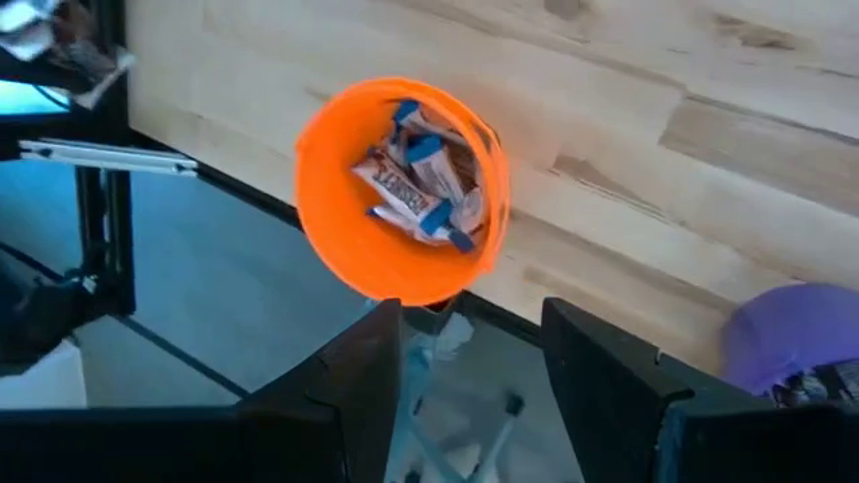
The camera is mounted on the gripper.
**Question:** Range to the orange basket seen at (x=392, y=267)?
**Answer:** approximately 34.1 centimetres

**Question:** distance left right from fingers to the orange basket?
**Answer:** 4.7 centimetres left

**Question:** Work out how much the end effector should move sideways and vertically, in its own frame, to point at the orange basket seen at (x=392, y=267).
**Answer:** 4.7 centimetres left, 8.3 centimetres down

